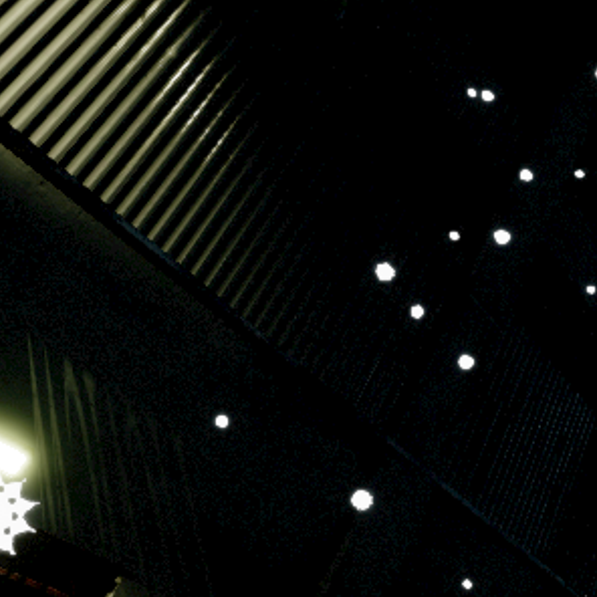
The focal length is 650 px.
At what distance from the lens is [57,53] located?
6.32 m

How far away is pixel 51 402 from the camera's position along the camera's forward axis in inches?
229

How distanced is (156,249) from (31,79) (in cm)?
163

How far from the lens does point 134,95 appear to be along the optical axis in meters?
6.64

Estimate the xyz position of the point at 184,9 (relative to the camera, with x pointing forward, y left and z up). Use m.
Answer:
(7.06, 1.01, 2.72)

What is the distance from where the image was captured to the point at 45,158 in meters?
5.85

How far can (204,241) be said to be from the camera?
269 inches

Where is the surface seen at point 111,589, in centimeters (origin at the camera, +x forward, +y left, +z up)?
(589, 166, -269)

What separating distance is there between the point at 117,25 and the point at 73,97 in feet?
2.83

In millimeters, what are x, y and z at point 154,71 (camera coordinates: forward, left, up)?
(6786, 1263, 2044)

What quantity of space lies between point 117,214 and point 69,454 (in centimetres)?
212

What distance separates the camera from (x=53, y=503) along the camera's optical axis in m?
5.69

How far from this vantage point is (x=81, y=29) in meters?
6.47

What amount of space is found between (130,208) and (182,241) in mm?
542

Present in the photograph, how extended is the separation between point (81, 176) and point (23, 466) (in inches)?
100

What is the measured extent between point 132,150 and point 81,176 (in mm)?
552

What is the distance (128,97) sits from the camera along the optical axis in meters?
6.61

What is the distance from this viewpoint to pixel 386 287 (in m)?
8.10
